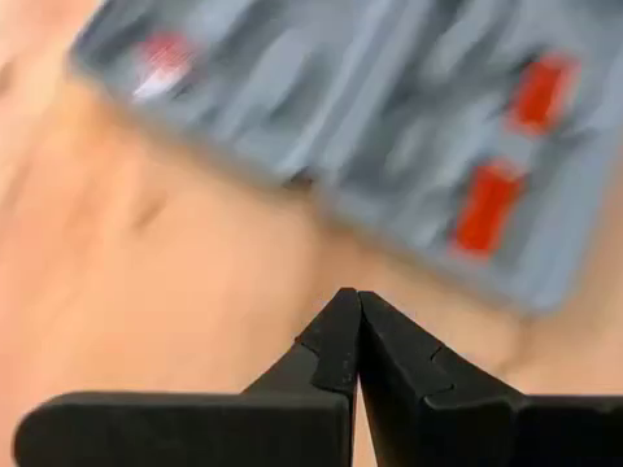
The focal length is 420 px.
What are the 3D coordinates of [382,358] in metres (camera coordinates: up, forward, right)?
(-0.022, 0.075, 0.013)

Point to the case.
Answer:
(390,130)

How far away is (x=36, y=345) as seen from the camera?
18.4 centimetres

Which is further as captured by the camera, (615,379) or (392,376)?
(615,379)

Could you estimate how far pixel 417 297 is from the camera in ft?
0.666

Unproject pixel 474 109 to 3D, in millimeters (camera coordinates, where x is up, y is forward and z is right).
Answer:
(63, 211, 82)

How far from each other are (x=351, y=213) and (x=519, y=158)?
0.090 m

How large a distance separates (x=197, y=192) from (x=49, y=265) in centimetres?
7.4

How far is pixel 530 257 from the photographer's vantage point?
0.627 feet

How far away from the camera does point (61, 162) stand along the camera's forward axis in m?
0.202

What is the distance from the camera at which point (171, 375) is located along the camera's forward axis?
0.186 m

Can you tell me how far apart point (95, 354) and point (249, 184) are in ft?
0.341

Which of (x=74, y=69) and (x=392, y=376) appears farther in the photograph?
(x=74, y=69)

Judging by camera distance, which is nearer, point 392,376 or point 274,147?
point 392,376

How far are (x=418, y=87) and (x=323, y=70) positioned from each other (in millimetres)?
51

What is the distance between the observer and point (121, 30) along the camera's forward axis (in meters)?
0.211

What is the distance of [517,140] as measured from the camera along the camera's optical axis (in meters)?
0.208

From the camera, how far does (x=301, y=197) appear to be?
20.8 centimetres
